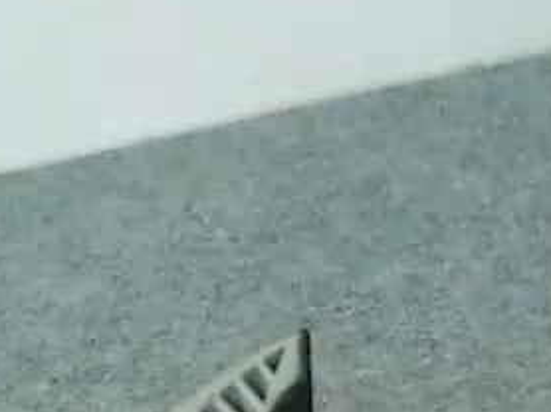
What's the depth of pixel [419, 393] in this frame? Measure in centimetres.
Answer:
about 38.0 cm
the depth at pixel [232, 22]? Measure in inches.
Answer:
about 20.6 in
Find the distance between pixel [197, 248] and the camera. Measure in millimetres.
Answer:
about 470 mm
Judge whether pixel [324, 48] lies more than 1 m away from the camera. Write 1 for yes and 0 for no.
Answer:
0
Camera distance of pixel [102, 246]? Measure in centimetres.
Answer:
about 48.0 cm
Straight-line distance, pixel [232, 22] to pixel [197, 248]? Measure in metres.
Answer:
about 0.138 m
